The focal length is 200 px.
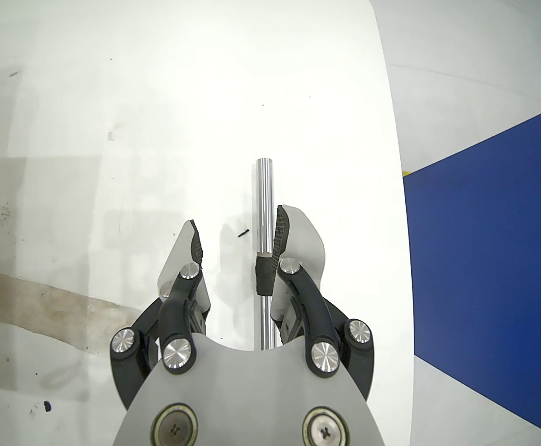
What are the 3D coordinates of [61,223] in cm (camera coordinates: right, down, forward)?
(-18.1, 0.0, 18.5)

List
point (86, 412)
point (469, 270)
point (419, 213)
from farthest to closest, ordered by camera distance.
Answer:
point (419, 213)
point (469, 270)
point (86, 412)

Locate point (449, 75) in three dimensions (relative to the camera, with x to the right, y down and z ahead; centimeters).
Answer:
(107.0, -81.9, 98.9)

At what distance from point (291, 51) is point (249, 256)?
226 millimetres

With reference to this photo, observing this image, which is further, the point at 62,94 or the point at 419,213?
the point at 419,213

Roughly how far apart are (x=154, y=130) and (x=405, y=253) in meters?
0.275

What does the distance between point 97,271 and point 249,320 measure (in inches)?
5.59

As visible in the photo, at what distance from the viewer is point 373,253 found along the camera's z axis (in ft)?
0.629

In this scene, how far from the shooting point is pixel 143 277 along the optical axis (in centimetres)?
18.3

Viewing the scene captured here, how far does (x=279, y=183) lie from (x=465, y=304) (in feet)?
2.044

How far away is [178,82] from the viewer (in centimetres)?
20.3

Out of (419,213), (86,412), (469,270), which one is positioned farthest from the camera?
(419,213)

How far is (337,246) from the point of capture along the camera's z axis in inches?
7.52

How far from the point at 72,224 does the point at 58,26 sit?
24.0 cm

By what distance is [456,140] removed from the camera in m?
0.935

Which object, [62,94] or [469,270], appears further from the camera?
[469,270]

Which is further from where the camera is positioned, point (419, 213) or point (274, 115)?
point (419, 213)

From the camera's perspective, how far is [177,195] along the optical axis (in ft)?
0.629

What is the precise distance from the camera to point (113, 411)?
0.553ft

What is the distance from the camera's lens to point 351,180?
198 millimetres

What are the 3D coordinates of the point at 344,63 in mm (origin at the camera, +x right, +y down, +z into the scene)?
(97, -179, 213)

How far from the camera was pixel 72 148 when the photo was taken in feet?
0.631

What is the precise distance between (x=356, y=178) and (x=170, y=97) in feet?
0.666
